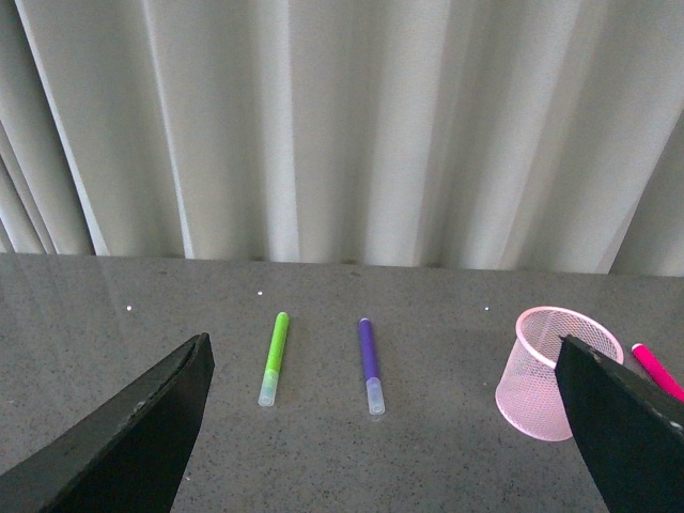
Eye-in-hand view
Is the cup seen at (528, 391) farther from the camera than the surface at (609, 435)? Answer: yes
If I'm looking through this camera, how far away is the purple pen seen at (371, 364)? Answer: The distance between the lens and the purple pen seen at (371, 364) is 47.0 cm.
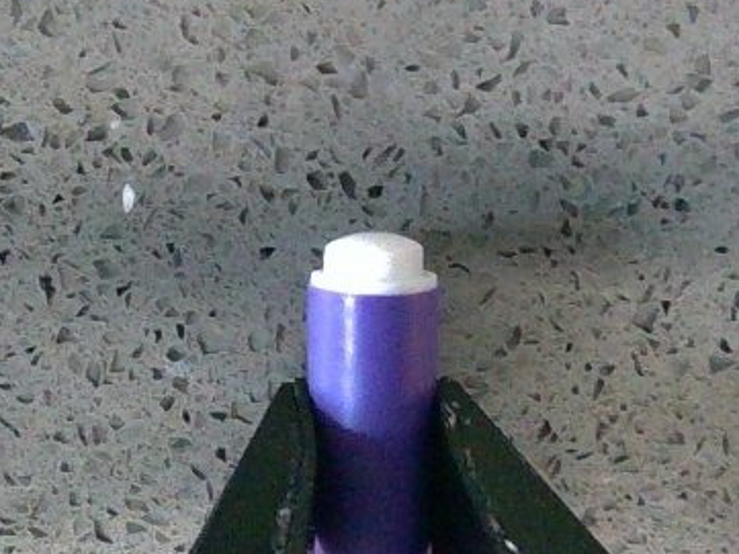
If I'm looking through this camera, how far away is the surface at (87, 248)? Answer: The distance between the lens and the surface at (87, 248) is 10.1 cm.
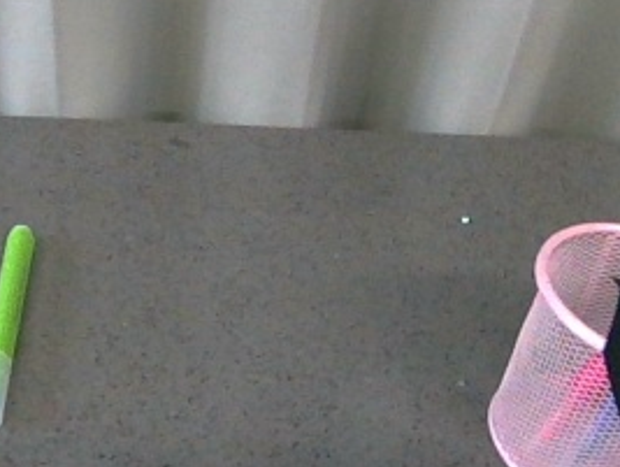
If I'm looking through this camera, how far away is the cup seen at (572, 389)? Answer: The distance between the lens and the cup seen at (572, 389) is 41.5 cm.
